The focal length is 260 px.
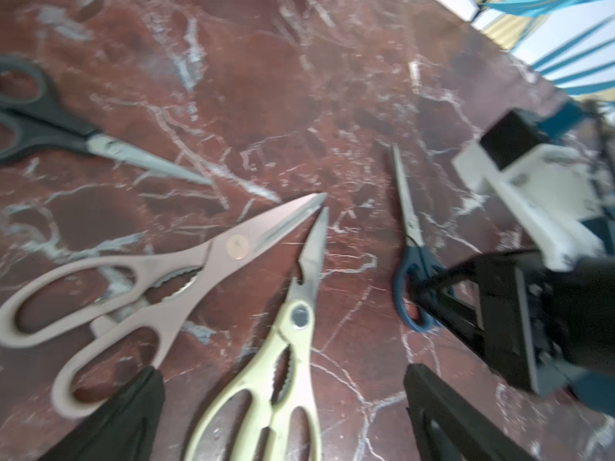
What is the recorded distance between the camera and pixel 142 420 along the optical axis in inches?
3.06

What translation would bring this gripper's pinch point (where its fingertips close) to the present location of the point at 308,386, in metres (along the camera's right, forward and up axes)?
(0.009, 0.077, -0.047)

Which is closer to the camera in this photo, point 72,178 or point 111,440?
point 111,440

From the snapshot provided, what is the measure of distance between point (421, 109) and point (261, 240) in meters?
0.260

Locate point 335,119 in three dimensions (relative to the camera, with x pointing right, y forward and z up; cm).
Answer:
(2.6, 25.3, 10.1)

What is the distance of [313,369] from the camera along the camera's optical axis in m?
0.187

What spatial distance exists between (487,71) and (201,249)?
1.618 ft

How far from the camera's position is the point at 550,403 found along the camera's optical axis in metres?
0.303

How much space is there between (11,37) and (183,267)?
0.172 m

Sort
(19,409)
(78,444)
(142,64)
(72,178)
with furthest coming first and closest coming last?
(142,64) → (72,178) → (19,409) → (78,444)

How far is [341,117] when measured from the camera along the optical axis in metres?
0.258

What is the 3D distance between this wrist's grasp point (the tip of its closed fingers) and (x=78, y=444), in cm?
6.0

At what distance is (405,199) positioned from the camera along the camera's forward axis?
10.52 inches

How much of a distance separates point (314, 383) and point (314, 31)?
307 mm

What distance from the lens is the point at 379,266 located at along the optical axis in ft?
0.776

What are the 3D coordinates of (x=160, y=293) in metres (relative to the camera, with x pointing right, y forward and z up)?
(-0.091, 0.152, -0.037)

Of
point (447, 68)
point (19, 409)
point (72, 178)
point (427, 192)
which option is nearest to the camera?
point (19, 409)

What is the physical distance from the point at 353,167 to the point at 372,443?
0.689 feet

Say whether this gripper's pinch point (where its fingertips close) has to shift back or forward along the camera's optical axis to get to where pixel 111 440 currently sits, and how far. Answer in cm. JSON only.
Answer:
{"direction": "back", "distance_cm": 3.1}

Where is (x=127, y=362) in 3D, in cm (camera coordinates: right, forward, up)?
(-10.3, 13.7, -7.0)

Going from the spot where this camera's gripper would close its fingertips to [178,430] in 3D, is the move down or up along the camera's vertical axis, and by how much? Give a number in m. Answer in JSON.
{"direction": "down", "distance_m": 0.058}

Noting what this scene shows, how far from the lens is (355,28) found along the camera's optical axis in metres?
0.300

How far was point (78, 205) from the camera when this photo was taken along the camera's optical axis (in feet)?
0.464

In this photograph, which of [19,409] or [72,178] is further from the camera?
[72,178]

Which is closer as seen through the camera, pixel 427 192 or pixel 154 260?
pixel 154 260

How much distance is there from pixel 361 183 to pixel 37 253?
23.9 cm

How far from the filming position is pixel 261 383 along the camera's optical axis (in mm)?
159
